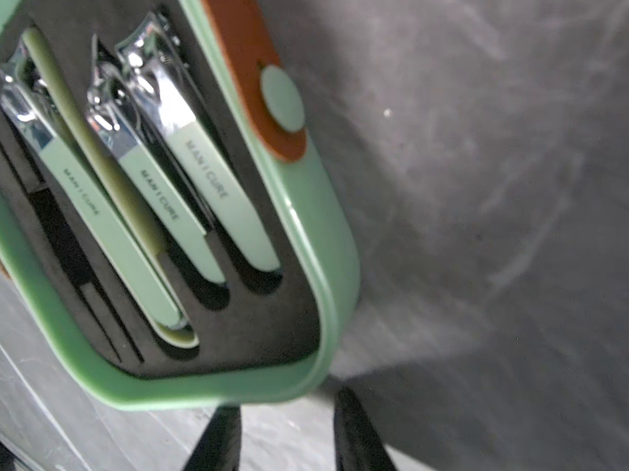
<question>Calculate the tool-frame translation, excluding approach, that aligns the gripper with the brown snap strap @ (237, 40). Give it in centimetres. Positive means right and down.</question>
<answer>[-1, -9]</answer>
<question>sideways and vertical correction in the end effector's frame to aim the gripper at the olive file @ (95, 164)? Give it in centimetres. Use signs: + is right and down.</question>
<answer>[-4, -6]</answer>
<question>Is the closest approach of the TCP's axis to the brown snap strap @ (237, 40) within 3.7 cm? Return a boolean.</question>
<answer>False</answer>
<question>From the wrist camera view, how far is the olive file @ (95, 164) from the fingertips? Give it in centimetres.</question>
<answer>8</answer>
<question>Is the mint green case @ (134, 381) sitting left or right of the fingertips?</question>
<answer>left</answer>
